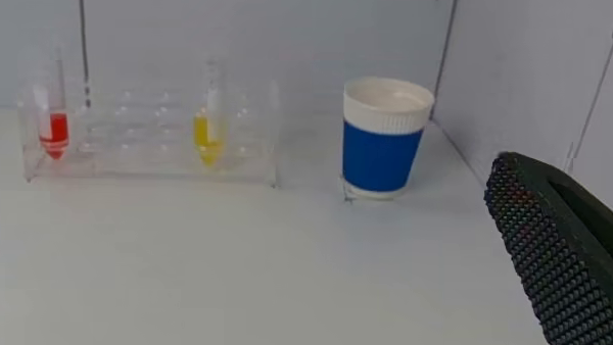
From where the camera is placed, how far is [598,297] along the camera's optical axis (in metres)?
0.097

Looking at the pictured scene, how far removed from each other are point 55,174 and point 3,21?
0.215m

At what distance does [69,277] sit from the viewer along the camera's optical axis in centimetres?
46.7

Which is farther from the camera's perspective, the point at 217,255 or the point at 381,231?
the point at 381,231

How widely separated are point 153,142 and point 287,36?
0.679 ft

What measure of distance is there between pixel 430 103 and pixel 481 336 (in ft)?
0.690

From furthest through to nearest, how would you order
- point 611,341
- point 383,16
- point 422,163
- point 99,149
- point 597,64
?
point 383,16
point 422,163
point 99,149
point 597,64
point 611,341

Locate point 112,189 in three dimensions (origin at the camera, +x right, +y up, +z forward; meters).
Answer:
(-0.175, -0.015, 0.584)

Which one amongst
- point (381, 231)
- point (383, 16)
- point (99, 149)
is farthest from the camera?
point (383, 16)

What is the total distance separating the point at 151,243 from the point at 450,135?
375 millimetres

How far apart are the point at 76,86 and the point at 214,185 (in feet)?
0.793

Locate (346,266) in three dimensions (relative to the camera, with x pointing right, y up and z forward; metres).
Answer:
(0.029, -0.073, 0.522)

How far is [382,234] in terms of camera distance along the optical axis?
56.7 centimetres

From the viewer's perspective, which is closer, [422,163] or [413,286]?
[413,286]

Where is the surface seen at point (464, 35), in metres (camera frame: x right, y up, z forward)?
(0.155, 0.139, 0.725)

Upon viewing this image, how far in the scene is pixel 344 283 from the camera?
50.3 centimetres

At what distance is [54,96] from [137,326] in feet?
0.814

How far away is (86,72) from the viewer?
733 millimetres

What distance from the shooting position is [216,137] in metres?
0.606

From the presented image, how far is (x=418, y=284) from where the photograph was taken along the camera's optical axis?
51.2 cm

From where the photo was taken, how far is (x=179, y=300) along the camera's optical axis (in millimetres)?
460

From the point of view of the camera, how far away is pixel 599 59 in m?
0.491
